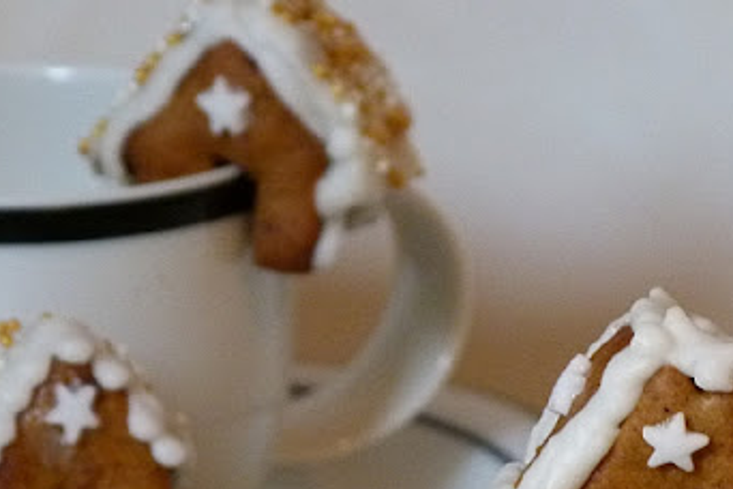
Q1. Measure how far the mug handle located at (391, 344) and the baked gingerbread cookie located at (682, 475) are from each other. Round it.
A1. 0.18 m

